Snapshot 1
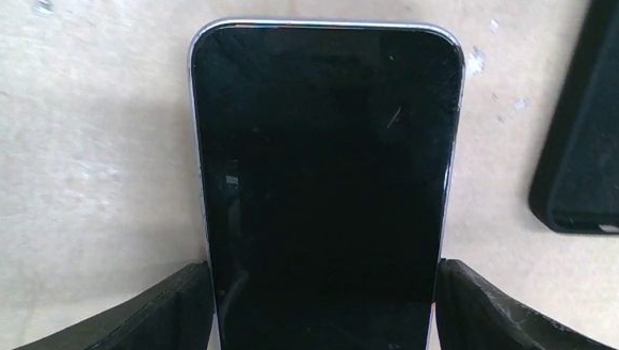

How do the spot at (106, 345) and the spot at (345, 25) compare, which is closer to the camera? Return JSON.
{"value": "spot at (106, 345)"}
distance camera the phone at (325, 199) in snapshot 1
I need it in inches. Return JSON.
{"value_in": 5.1}
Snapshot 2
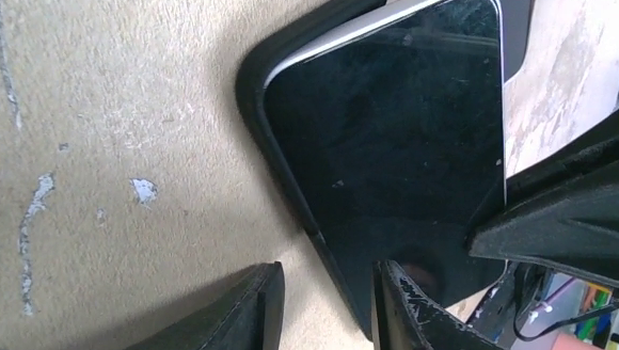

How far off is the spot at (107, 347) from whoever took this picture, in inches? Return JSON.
{"value_in": 4.5}
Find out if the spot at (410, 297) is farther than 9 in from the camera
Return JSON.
{"value": false}
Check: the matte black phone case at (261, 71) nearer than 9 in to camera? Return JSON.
{"value": true}
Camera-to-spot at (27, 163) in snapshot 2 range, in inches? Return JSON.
{"value_in": 3.6}
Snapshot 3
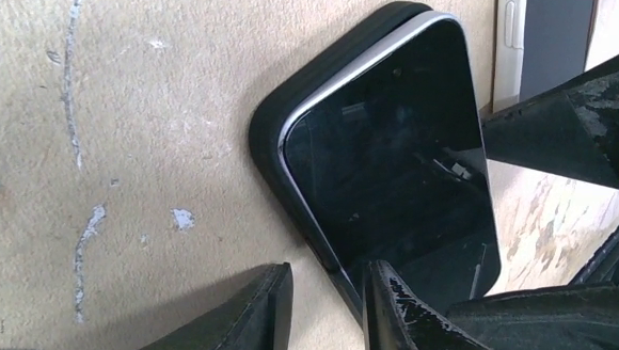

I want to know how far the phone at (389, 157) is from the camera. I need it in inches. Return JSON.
{"value_in": 5.7}
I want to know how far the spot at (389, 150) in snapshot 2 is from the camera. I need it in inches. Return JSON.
{"value_in": 5.5}
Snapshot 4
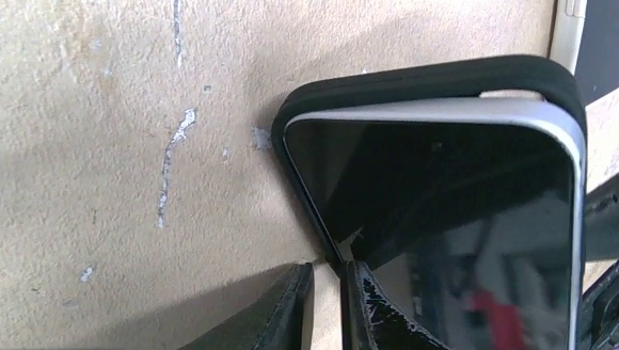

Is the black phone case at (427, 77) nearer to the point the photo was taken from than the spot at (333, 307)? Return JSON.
{"value": true}
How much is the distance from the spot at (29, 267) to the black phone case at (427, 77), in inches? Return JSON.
{"value_in": 3.8}
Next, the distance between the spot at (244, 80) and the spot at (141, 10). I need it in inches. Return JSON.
{"value_in": 1.1}
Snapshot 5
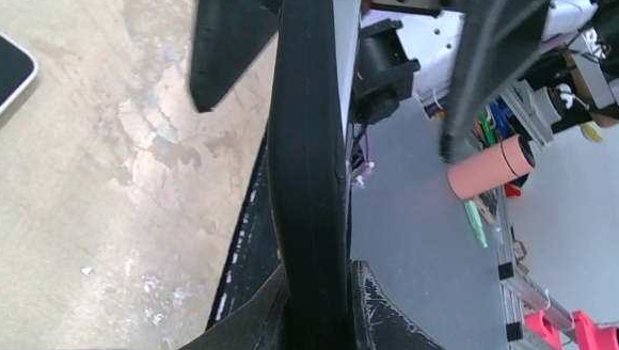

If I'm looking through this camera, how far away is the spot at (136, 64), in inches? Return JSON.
{"value_in": 16.5}
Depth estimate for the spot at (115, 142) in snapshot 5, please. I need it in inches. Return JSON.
{"value_in": 14.6}
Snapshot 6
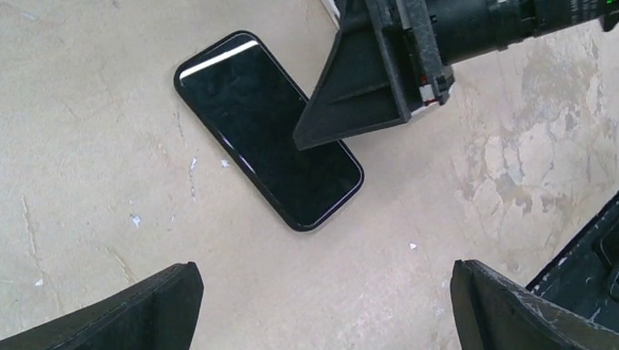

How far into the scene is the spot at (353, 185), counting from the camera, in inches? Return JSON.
{"value_in": 14.1}
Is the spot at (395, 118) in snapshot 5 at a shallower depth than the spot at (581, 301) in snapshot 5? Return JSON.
{"value": true}
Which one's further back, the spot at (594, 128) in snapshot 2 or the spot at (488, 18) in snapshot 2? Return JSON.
{"value": "spot at (594, 128) in snapshot 2"}
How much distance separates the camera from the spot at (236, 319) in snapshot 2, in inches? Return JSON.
{"value_in": 3.7}
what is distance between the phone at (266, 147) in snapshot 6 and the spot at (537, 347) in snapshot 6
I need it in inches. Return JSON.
{"value_in": 10.8}
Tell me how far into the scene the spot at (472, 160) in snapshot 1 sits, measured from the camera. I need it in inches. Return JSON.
{"value_in": 6.0}
